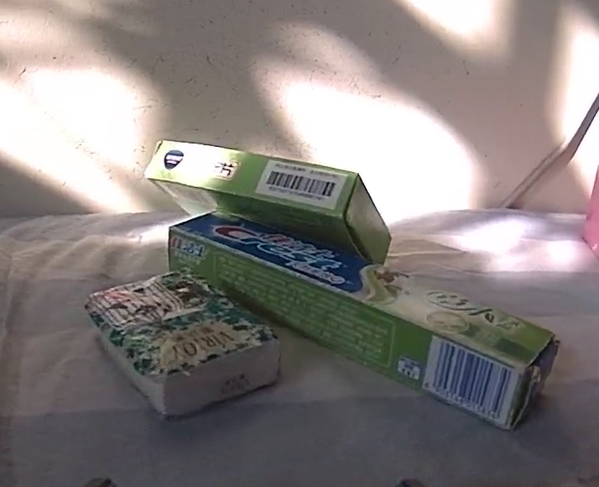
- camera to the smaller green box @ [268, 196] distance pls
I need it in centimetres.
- 31.9 centimetres.
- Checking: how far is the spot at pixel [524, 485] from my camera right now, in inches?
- 8.1 inches.
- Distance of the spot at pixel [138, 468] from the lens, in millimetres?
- 200 millimetres.
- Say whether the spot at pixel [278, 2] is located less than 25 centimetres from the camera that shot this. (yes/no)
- No.
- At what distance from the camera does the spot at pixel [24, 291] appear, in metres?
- 0.310 metres.
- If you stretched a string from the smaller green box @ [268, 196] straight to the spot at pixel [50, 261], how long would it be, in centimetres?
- 13.7 centimetres.
